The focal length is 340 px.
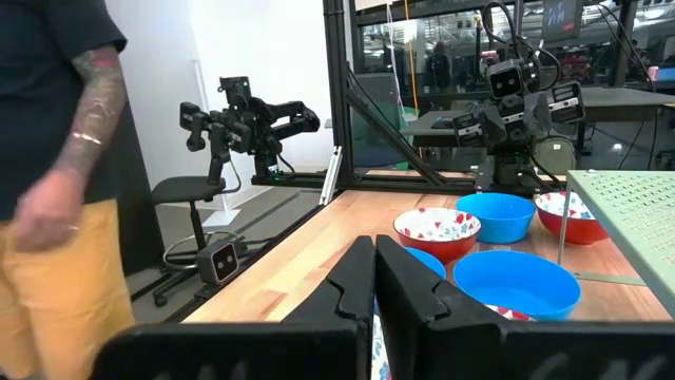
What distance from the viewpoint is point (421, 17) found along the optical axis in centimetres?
314.6

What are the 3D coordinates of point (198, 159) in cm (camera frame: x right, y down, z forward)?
(-120.9, -26.3, 286.4)

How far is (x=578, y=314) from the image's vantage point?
0.362 metres

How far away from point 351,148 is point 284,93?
251.8 centimetres

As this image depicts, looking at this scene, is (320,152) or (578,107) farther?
(320,152)

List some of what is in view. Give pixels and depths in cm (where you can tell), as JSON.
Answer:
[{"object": "person", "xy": [63, 158]}, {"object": "wide blue bowl", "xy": [517, 277], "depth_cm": 39.3}]

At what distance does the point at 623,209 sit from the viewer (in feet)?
0.909

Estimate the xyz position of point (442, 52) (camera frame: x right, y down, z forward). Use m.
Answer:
(0.940, -1.302, 3.184)

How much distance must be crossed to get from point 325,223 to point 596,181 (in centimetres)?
43.9

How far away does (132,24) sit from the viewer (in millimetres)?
2604

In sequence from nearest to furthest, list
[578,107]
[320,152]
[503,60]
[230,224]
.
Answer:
[578,107]
[503,60]
[320,152]
[230,224]

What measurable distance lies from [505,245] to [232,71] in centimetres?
281.2

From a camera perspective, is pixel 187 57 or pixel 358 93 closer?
pixel 358 93

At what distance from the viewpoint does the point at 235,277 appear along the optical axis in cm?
49.3

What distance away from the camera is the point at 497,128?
528mm

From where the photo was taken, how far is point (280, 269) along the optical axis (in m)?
0.510

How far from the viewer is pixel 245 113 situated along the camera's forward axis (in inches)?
32.58

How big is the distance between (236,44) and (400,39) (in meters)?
1.506
